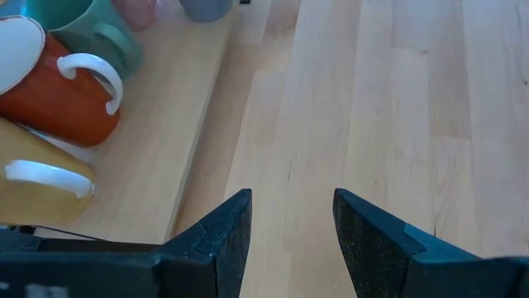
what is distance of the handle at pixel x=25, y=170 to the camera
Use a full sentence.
The depth at the handle at pixel x=25, y=170 is 20.1 cm.
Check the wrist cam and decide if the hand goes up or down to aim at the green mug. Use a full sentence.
Seen from the hand camera, aiming at the green mug calls for a shift up.
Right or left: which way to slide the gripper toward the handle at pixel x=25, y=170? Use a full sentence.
Measured against the claw, the handle at pixel x=25, y=170 lies left.
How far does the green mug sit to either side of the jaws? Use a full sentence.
The arm's lateral step to align the jaws with the green mug is 19.8 cm left.
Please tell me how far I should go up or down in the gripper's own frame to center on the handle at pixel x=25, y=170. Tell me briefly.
It's 2.7 cm down.
